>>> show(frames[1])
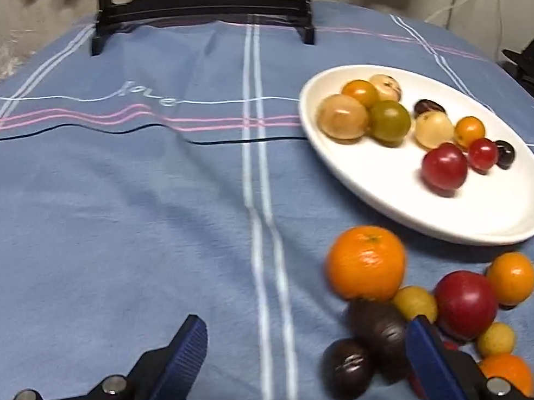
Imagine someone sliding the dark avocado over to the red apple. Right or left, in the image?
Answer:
right
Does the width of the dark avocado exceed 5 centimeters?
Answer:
No.
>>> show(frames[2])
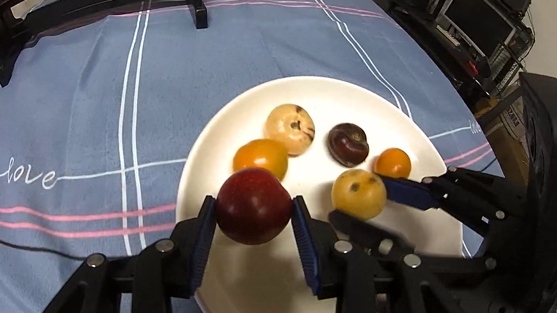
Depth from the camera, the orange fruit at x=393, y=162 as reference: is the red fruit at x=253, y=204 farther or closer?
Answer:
closer
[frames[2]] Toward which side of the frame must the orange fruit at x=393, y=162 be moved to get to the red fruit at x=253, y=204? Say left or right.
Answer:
left
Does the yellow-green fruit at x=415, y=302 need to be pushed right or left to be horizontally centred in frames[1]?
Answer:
left
